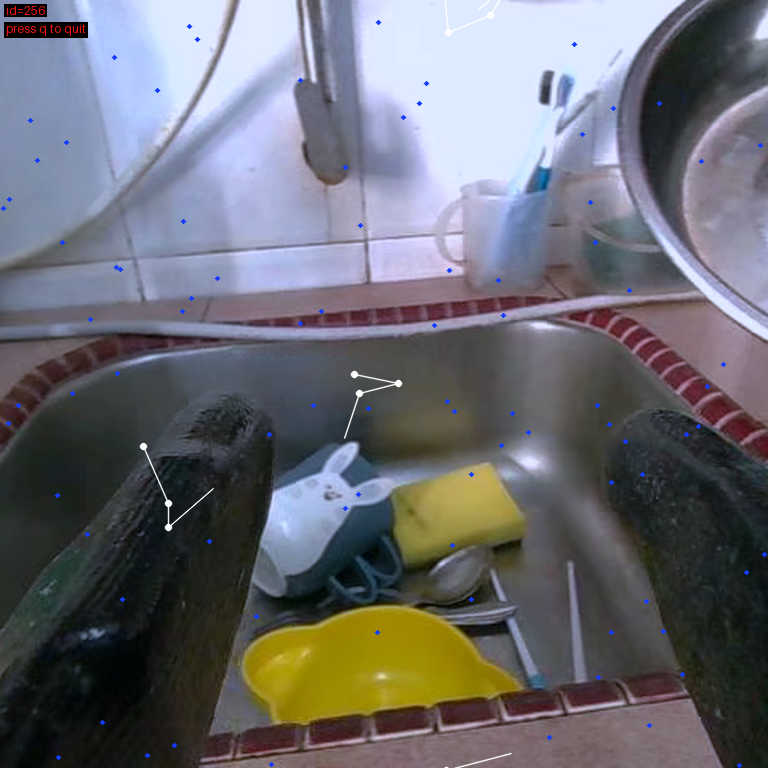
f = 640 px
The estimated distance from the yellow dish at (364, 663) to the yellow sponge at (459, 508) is 0.16 meters.
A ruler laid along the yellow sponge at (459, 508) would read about 0.10 meters.
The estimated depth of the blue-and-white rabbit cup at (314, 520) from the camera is 0.43 meters.
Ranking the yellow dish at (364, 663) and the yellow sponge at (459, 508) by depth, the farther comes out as the yellow sponge.
